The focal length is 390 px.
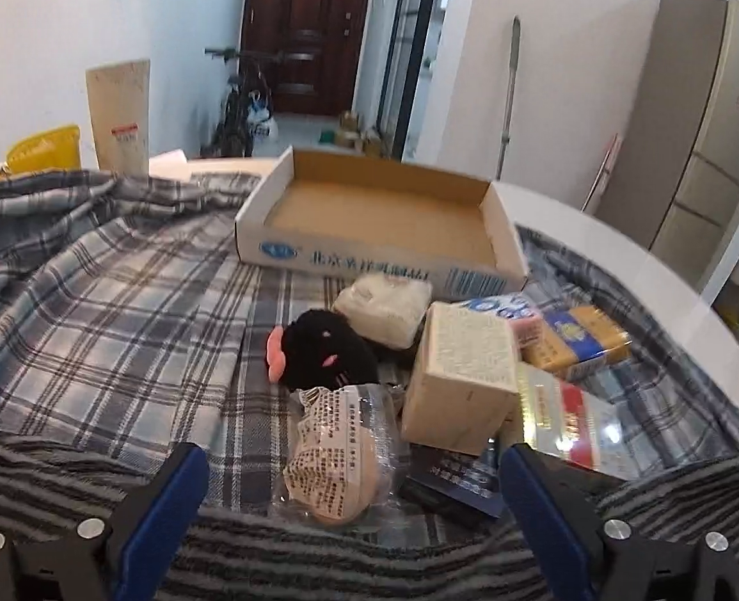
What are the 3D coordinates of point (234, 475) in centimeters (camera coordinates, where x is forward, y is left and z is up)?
(17.4, 6.7, -8.6)

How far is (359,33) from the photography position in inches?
131.28

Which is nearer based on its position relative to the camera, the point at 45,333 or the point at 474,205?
the point at 45,333

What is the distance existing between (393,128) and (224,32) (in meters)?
1.638

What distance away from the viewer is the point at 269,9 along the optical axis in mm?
3014

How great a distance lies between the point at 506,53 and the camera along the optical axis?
4.245 feet

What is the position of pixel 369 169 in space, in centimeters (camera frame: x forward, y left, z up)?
(43.9, -0.1, 15.2)

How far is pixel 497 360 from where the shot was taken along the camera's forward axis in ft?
0.543

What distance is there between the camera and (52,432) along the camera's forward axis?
0.162 meters

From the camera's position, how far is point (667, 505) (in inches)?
5.87

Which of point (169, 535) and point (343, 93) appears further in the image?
point (343, 93)

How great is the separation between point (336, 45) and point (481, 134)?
2.784 m

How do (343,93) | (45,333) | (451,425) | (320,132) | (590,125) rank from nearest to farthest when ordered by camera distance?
(451,425) < (45,333) < (590,125) < (320,132) < (343,93)

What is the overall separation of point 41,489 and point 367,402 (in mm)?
146

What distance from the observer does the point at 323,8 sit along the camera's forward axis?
3107mm

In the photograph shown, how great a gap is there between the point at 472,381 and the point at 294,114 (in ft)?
13.793

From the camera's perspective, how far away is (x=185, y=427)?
182mm

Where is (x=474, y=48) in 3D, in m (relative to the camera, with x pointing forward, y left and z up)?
(1.289, -0.419, 1.007)

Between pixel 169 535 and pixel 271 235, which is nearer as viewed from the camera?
pixel 169 535

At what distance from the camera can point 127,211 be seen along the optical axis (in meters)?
0.330

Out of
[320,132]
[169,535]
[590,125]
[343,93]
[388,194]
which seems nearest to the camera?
[169,535]

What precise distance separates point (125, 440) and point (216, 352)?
0.260 feet

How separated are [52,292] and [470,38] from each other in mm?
1592
